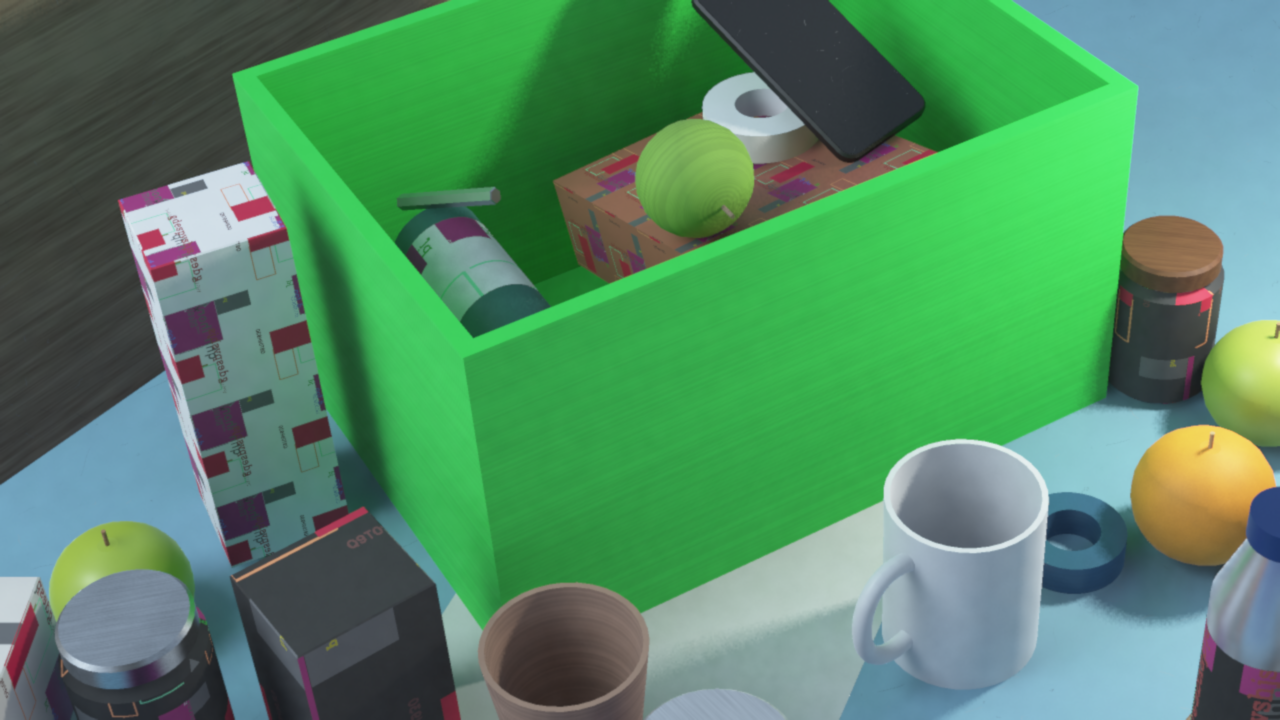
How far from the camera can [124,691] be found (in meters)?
0.951

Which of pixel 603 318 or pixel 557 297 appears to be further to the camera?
pixel 557 297

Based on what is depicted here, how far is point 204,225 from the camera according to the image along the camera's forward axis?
107.7cm

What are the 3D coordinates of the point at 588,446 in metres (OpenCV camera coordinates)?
(-0.026, 0.043, 1.050)

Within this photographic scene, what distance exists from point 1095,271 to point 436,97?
15.71 inches

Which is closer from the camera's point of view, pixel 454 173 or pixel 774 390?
pixel 774 390

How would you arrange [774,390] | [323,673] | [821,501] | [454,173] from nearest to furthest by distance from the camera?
[323,673] → [774,390] → [821,501] → [454,173]

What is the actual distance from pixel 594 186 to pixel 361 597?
14.22 inches

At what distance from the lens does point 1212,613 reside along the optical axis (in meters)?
0.840

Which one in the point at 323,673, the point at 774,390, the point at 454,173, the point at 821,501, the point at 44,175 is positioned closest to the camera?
the point at 323,673

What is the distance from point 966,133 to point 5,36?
2.052 feet

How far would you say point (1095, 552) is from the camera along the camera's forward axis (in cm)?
113.0

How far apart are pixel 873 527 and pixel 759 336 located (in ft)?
0.560

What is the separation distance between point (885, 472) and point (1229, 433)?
0.621ft

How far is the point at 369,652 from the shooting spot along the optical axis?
0.990m

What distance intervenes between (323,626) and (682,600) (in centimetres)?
24.3

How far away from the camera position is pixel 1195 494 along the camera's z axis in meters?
1.099

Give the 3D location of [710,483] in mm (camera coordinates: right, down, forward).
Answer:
(38, 66, 1113)

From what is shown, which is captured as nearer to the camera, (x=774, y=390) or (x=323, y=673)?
(x=323, y=673)

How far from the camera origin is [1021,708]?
1075 mm

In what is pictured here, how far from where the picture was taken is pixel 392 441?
3.822ft

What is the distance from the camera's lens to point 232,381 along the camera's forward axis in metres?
1.114

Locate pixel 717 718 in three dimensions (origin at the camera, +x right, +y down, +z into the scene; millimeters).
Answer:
(35, 160, 933)
